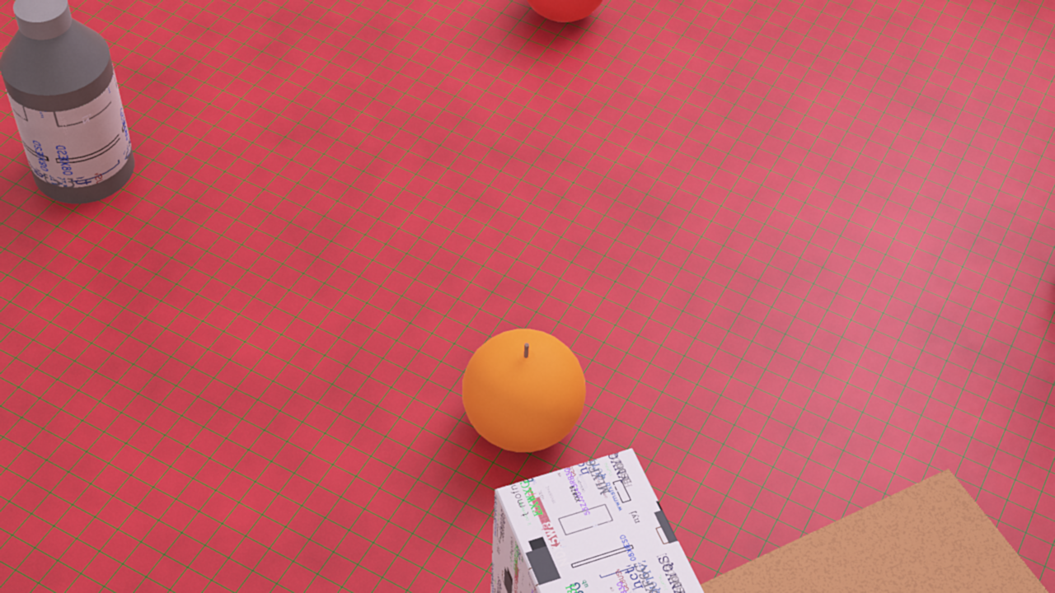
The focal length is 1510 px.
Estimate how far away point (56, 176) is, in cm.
92.4
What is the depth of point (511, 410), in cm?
79.5
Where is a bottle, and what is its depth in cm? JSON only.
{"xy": [66, 104], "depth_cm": 87.8}
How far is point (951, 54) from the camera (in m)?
1.063
